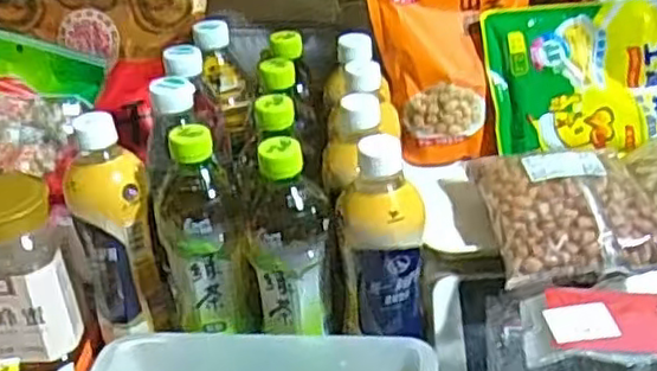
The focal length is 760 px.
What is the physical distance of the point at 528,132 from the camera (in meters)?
0.69

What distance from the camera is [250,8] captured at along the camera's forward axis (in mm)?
837

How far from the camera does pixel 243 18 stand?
0.85 meters

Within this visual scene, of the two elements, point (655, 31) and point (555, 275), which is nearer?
point (555, 275)

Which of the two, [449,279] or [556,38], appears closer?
[449,279]

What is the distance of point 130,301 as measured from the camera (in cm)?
63.7

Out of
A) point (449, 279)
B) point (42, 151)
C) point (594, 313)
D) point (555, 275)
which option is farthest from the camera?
point (42, 151)

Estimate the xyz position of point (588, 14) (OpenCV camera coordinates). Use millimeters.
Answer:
(241, -158, 699)

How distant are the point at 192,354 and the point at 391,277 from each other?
0.17 metres

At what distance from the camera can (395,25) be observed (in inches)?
27.68

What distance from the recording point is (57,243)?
62.8 centimetres

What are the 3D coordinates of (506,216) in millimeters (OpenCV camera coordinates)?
(134, 23, 569)

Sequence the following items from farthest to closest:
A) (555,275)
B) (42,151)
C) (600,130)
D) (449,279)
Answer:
1. (42,151)
2. (600,130)
3. (449,279)
4. (555,275)

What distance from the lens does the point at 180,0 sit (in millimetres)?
757

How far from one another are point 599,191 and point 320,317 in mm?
233

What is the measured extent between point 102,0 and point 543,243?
1.616 ft

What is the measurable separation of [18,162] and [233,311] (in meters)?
0.29

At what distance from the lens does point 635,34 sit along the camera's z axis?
692 millimetres

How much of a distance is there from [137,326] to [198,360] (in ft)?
0.24

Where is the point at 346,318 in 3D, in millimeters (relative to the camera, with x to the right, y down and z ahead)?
(14, 103, 593)

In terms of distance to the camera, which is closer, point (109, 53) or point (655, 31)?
point (655, 31)

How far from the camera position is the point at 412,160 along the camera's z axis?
0.71 m

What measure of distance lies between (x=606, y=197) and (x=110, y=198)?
37.4 centimetres
